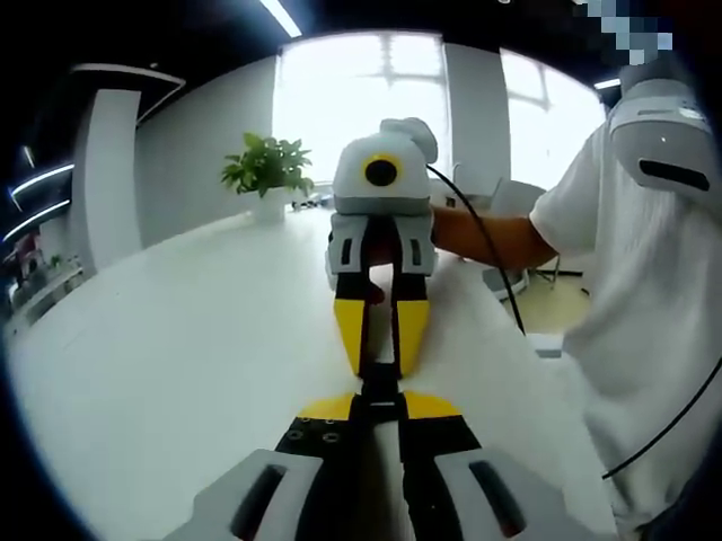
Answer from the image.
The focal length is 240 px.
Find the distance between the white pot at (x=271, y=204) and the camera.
Roughly 77.5 centimetres
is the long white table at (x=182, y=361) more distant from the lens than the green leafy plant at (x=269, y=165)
Nope
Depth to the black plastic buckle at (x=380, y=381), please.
Roughly 13.3 centimetres
